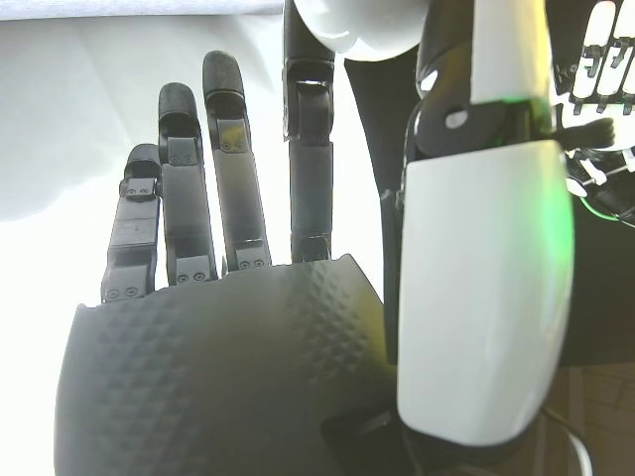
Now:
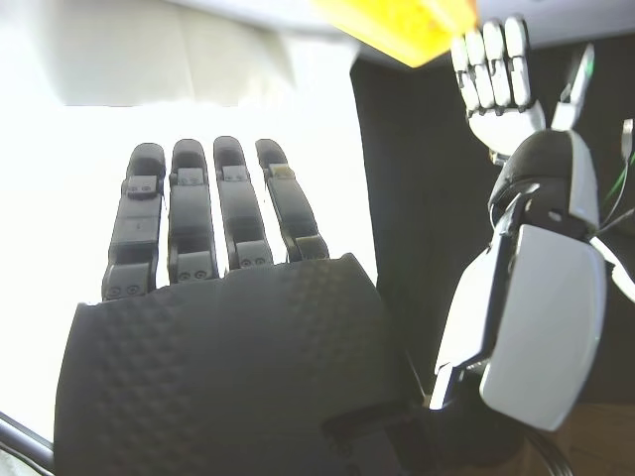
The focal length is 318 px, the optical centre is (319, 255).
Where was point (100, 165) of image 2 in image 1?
[28, 299]
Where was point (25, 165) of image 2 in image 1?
out of view
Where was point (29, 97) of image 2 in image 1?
out of view
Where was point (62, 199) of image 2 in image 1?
out of view
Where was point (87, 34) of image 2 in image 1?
out of view
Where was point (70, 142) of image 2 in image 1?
out of view
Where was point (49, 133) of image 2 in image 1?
out of view
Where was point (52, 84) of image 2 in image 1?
out of view
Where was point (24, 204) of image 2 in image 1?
out of view
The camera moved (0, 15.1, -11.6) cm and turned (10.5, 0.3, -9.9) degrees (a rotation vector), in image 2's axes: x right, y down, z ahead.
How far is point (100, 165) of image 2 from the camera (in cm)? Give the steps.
In image 1: (28, 299)
Lens distortion: too large to triangulate
Depth: about 37.1 cm
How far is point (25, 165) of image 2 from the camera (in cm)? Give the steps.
In image 1: out of view, so can't triangulate
Depth: about 31.6 cm
